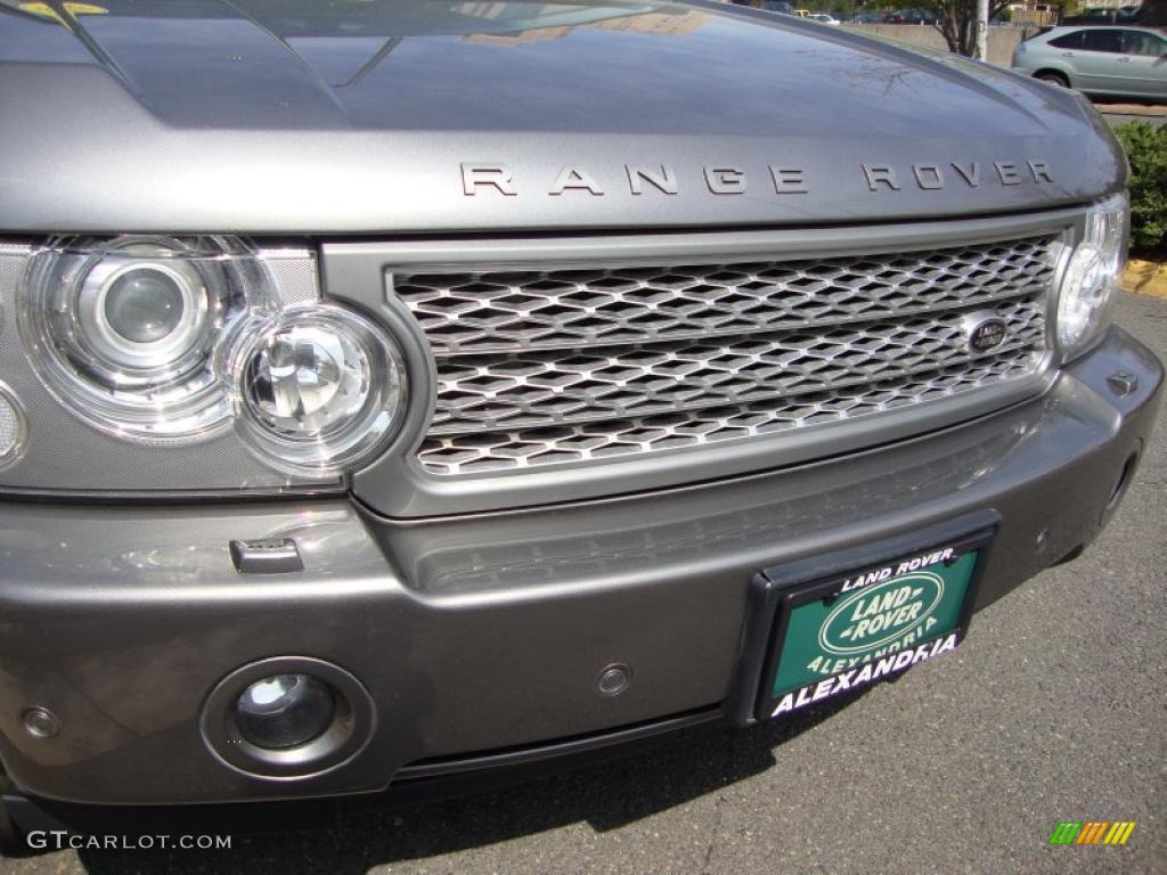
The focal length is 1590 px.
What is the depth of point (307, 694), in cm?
150.3
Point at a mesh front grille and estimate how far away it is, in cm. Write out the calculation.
Location: (711, 349)
Endpoints: (440, 377), (1042, 311)
Size in pixels = √((1042 − 440)² + (377 − 311)²) = 606 px
Real size ≈ 62.4 cm
Depth = focal length × real size ÷ size in pixels = 1590 × 62.4 ÷ 606 = 163.7 cm
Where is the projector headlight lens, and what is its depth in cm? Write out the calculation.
Location: (141, 330)
Endpoints: (25, 342), (275, 309)
Size in pixels = √((275 − 25)² + (342 − 309)²) = 252 px
Real size ≈ 22.8 cm
Depth = focal length × real size ÷ size in pixels = 1590 × 22.8 ÷ 252 = 143.9 cm
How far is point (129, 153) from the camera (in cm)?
138.2
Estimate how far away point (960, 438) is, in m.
1.88
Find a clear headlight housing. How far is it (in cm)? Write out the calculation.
Location: (209, 353)
Endpoints: (16, 297), (401, 409)
Size in pixels = √((401 − 16)² + (409 − 297)²) = 401 px
Real size ≈ 36.8 cm
Depth = focal length × real size ÷ size in pixels = 1590 × 36.8 ÷ 401 = 145.9 cm
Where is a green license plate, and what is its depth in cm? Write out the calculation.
Location: (868, 623)
Endpoints: (764, 681), (989, 537)
Size in pixels = √((989 − 764)² + (681 − 537)²) = 267 px
Real size ≈ 29.1 cm
Depth = focal length × real size ÷ size in pixels = 1590 × 29.1 ÷ 267 = 173.3 cm
